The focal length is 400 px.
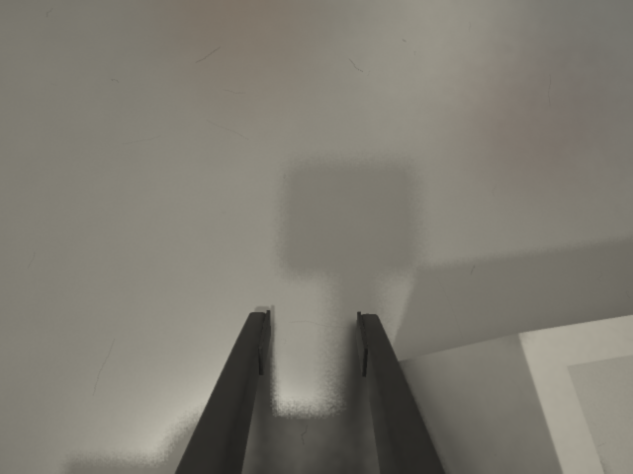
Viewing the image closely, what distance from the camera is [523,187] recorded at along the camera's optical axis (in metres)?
0.16

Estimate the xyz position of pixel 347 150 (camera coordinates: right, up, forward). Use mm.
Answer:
(12, 34, 158)

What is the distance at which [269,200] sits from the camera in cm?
14.9

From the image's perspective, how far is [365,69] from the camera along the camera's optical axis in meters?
0.17

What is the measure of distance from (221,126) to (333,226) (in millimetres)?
62

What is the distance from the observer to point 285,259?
142 mm

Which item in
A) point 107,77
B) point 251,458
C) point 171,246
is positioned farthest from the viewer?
point 107,77

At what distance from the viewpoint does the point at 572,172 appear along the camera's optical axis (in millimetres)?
159

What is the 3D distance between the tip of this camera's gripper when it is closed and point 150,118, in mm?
104

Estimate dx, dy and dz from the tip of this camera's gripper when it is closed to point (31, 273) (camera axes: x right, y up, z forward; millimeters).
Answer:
(-96, 15, 8)

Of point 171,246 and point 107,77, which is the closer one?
point 171,246

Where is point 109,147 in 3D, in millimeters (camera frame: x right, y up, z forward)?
(-80, 35, 154)

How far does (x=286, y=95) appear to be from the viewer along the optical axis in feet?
0.55

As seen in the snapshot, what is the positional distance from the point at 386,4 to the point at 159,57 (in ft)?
0.35

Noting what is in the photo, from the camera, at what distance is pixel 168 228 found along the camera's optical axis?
0.14 m

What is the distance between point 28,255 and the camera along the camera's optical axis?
0.453ft

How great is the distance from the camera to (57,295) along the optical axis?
13.4 cm

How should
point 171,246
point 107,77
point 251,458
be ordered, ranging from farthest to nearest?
point 107,77
point 171,246
point 251,458

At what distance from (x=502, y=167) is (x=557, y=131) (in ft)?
0.10

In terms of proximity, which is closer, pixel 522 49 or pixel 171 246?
pixel 171 246

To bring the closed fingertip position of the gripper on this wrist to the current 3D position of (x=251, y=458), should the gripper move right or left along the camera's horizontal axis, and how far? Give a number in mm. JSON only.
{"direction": "left", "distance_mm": 18}

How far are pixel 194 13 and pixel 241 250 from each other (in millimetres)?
116

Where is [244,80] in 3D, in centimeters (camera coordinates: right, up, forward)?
(-3.0, 6.6, 16.8)

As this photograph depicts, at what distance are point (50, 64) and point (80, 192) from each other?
0.06 m

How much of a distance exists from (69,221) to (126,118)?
0.05 metres

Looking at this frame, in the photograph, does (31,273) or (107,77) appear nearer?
(31,273)
